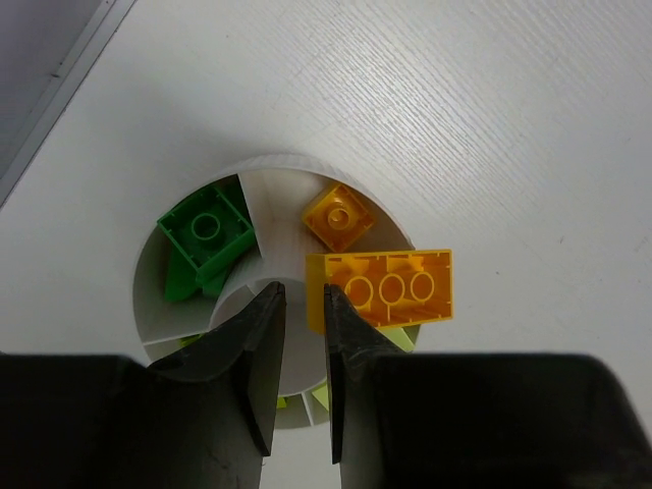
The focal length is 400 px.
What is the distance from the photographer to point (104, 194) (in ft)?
0.892

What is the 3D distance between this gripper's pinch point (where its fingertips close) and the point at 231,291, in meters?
0.028

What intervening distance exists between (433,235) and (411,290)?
0.465 ft

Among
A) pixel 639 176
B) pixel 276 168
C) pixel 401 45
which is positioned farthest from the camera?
pixel 639 176

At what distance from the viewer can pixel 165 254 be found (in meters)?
0.218

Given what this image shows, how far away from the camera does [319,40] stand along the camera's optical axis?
0.247 meters

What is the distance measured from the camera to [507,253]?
0.299 metres

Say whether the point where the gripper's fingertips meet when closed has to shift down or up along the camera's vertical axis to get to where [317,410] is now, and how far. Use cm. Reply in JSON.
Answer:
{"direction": "down", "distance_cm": 7.5}

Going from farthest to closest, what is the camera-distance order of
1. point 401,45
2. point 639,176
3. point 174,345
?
point 639,176 > point 401,45 > point 174,345

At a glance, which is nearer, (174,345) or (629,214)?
(174,345)

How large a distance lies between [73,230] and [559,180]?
346 mm

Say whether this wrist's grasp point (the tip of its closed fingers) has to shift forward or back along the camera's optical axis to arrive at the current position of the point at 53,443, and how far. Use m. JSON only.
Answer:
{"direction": "back", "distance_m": 0.112}

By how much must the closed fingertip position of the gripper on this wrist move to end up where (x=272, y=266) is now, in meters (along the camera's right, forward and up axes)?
(-0.015, 0.032, 0.009)

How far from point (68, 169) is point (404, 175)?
22.8 centimetres

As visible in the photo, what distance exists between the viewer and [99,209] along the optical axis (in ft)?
0.902

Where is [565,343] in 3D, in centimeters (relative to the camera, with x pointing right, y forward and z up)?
(20.5, 32.7, -7.9)

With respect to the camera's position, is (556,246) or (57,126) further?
(556,246)

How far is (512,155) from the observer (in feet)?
0.904

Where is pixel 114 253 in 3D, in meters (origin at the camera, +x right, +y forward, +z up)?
(-0.146, 0.285, -0.003)

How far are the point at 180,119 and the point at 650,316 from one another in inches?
15.40

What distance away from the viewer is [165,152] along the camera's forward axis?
0.265 m

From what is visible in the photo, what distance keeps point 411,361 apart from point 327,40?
0.251m

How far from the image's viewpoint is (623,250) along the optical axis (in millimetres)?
302

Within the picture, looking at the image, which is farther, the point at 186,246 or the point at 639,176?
the point at 639,176

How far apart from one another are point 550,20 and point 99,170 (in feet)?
1.010

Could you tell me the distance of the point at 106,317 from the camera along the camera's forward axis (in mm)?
302

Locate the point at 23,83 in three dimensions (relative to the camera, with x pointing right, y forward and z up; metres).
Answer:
(-0.193, 0.259, 0.108)
